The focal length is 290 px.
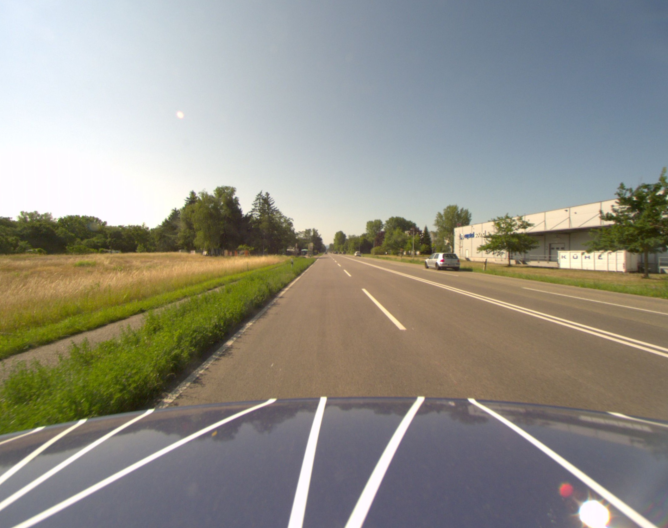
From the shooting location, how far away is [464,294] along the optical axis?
1025 cm

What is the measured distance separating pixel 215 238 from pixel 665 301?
68.2 metres

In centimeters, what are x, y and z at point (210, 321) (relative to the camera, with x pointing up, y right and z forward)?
(-107, -235, 538)

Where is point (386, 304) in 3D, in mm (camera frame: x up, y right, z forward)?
(-1211, 1566, 8893)

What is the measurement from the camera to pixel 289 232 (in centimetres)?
6938

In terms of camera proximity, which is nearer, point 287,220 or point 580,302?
point 580,302

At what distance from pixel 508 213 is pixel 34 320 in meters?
36.0

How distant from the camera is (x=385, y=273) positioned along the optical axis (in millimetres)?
19444

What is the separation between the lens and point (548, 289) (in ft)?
42.0

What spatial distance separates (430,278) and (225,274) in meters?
12.5

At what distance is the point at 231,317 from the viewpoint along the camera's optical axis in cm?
611

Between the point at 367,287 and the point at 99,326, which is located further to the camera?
the point at 367,287

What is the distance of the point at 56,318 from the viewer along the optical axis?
6776mm

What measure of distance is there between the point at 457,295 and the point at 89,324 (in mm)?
10744

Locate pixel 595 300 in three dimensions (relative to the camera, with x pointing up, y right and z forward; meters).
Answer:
(-1.18, 8.46, 9.78)

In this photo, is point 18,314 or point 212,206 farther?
point 212,206

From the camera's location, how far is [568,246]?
46565mm

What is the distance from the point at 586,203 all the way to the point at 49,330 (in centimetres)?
5753

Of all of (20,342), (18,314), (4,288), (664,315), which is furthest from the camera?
(4,288)

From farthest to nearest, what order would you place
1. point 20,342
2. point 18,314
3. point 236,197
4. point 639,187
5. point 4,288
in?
point 236,197, point 639,187, point 4,288, point 18,314, point 20,342

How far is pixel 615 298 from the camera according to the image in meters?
10.8

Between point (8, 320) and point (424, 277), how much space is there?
16042mm

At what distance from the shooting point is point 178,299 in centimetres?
1052
